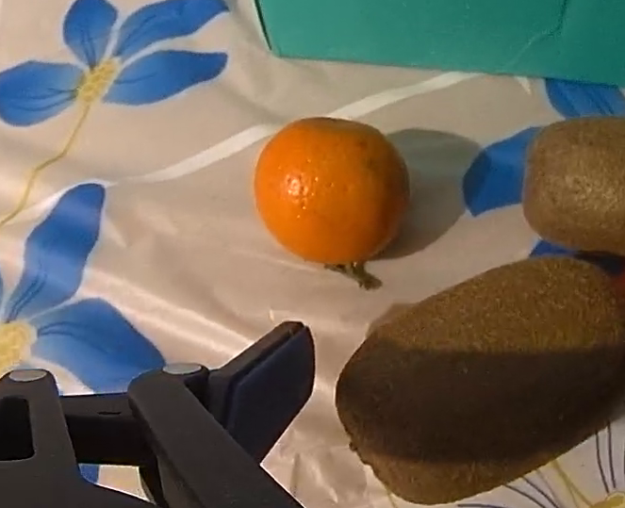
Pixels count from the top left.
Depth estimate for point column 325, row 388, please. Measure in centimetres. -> roughly 18.2 centimetres
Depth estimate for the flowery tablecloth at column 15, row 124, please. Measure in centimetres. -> roughly 25.8 centimetres
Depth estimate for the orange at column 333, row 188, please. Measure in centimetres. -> roughly 17.5 centimetres
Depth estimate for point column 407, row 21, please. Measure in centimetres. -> roughly 22.0 centimetres
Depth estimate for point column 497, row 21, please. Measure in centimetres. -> roughly 20.9 centimetres
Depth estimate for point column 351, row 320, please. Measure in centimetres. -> roughly 19.1 centimetres
